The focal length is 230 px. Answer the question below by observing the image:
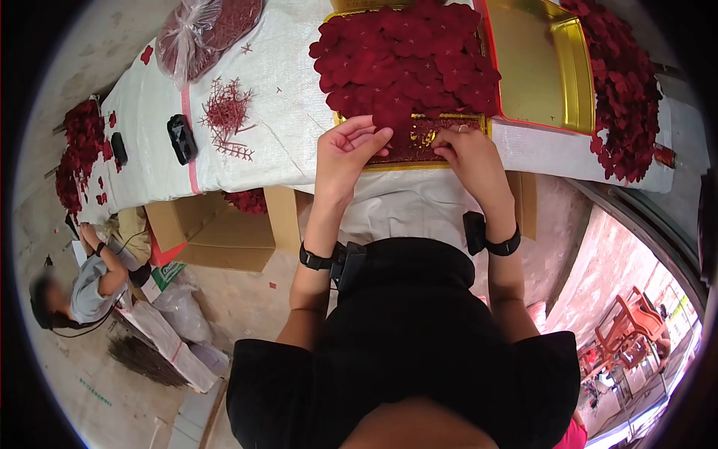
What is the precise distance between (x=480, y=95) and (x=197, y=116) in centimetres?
49.9

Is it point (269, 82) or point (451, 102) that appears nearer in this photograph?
point (451, 102)

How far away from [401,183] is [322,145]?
166 millimetres

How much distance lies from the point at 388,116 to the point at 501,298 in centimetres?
33.3

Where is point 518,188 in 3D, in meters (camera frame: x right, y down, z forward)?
(0.522, -0.134, 0.651)

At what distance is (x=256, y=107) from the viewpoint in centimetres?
33.1

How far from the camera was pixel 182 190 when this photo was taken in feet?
1.325

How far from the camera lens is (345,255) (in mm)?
308

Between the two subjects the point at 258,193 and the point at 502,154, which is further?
the point at 258,193

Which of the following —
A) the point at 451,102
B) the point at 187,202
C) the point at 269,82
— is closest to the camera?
the point at 451,102

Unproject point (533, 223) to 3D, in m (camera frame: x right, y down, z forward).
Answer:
(0.574, -0.014, 0.636)

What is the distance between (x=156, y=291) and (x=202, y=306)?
22.15 inches

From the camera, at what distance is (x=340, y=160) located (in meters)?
0.252

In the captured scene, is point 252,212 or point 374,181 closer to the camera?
point 374,181

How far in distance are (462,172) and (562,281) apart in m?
1.611

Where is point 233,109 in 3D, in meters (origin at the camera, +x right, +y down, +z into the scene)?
(-0.237, -0.212, 0.325)

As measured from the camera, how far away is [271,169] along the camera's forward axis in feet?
1.220

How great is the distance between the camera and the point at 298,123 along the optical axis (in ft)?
1.130

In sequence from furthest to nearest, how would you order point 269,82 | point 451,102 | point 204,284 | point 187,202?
point 204,284
point 187,202
point 269,82
point 451,102

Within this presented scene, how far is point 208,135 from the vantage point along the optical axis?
0.348m

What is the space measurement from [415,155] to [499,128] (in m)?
0.163

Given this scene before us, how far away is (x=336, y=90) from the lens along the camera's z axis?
0.269 meters

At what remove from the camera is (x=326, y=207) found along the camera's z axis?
262 millimetres
